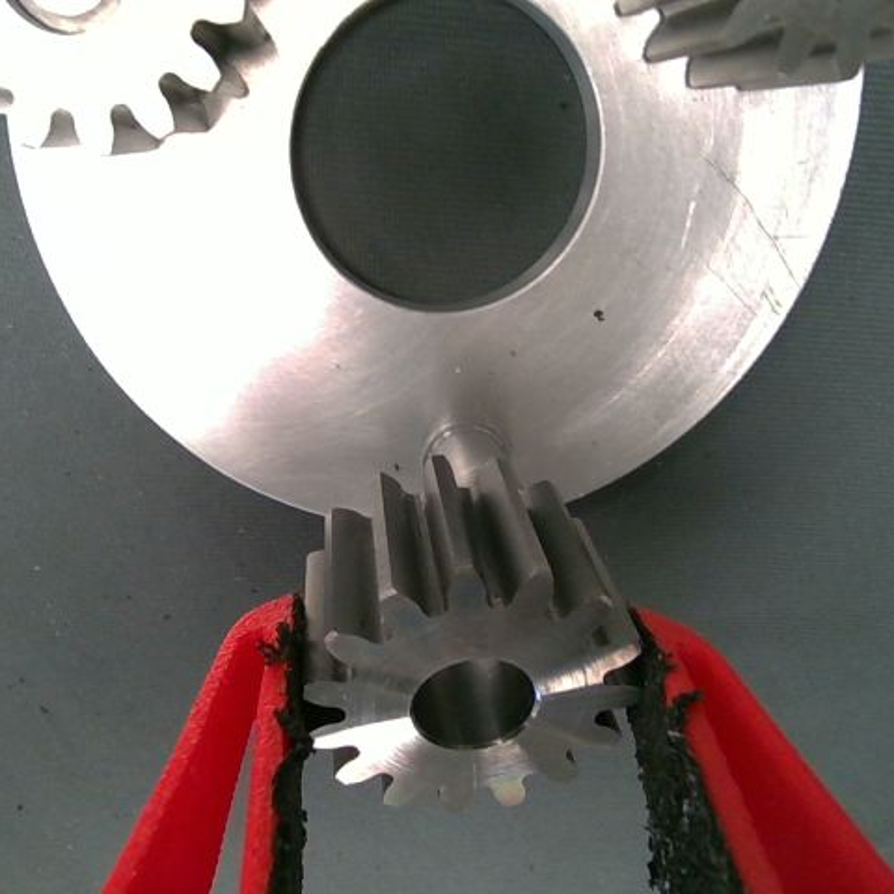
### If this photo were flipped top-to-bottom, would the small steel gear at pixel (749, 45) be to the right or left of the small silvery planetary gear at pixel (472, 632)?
right

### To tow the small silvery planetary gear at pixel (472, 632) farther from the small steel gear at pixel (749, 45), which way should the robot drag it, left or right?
left

